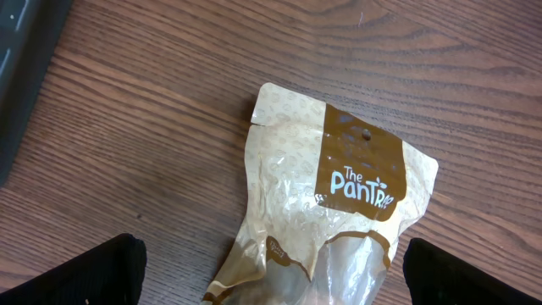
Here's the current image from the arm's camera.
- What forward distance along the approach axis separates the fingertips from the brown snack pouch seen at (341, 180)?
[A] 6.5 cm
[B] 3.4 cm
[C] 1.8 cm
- [A]
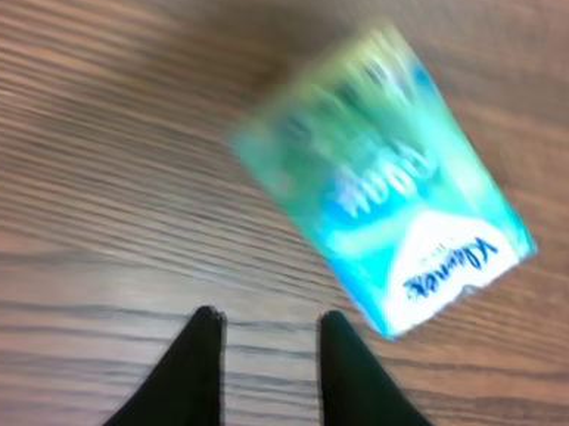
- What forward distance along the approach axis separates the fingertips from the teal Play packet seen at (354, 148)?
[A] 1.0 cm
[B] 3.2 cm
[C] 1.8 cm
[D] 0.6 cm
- [B]
